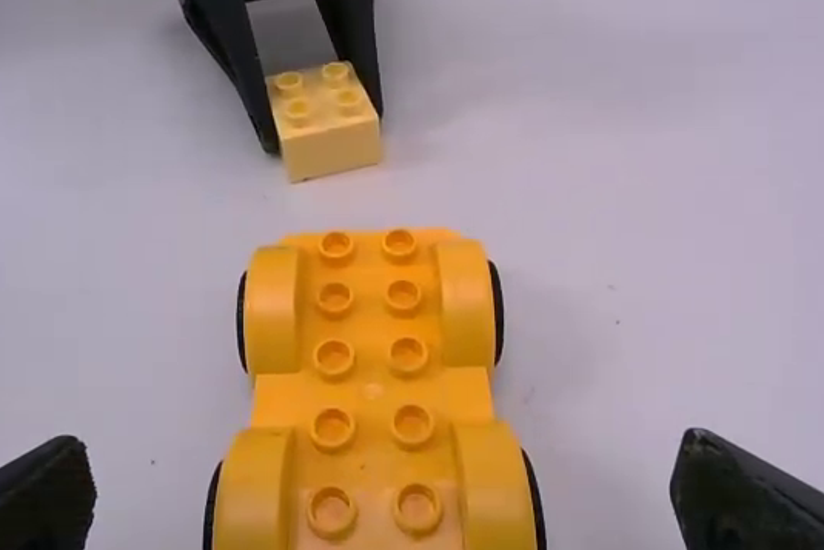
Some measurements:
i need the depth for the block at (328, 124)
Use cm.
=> around 19.1 cm
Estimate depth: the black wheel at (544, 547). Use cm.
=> around 11.0 cm
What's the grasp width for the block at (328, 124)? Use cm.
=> around 3.2 cm
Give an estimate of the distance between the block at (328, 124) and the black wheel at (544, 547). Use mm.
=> around 132 mm
